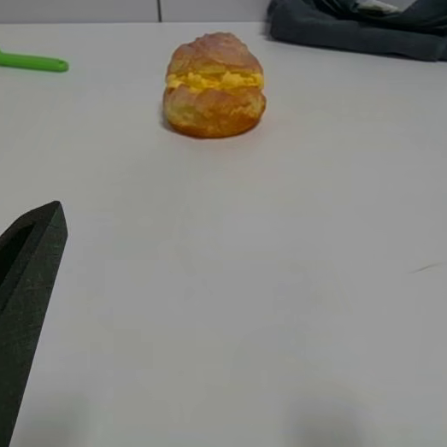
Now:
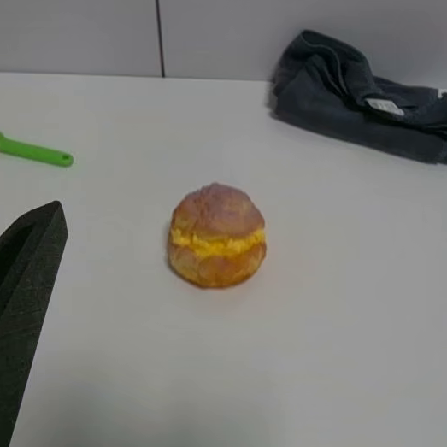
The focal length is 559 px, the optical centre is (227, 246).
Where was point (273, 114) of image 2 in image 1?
[268, 38]
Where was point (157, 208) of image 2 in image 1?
[153, 94]
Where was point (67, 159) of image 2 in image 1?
[63, 64]
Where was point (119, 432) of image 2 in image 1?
[106, 239]
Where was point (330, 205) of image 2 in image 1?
[330, 89]
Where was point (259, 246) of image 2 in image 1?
[257, 91]
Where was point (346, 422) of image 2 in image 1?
[365, 228]
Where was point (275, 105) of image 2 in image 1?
[270, 31]
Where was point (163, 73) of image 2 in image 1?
[160, 19]
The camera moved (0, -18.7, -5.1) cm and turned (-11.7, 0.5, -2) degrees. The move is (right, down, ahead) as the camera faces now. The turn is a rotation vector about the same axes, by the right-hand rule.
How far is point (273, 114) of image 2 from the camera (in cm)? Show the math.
Match in image 1: (268, 38)
Lens distortion: small
Without the rotation = (268, 38) rotated by (11.7, -0.5, 2) degrees = (277, -103)
Parallax in y = -103 - 114 = -217 px
Pixels from centre = -103 - 246 = -349 px
Depth = (focal length * move down - pixels from centre * move ahead) / parallax = (559 * (-18.7) - (-349) * (-5.1)) / (-217) = (-10453.3 - 1779.9) / (-217) = -12233.2 / (-217) = 56.4 cm
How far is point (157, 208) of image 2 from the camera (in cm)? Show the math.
Match in image 1: (153, 94)
Lens distortion: small
Without the rotation = (153, 94) rotated by (11.7, -0.5, 2) degrees = (150, -41)
Parallax in y = -41 - 208 = -249 px
Pixels from centre = -41 - 246 = -287 px
Depth = (focal length * move down - pixels from centre * move ahead) / parallax = (559 * (-18.7) - (-287) * (-5.1)) / (-249) = (-10453.3 - 1463.7) / (-249) = -11917 / (-249) = 47.9 cm
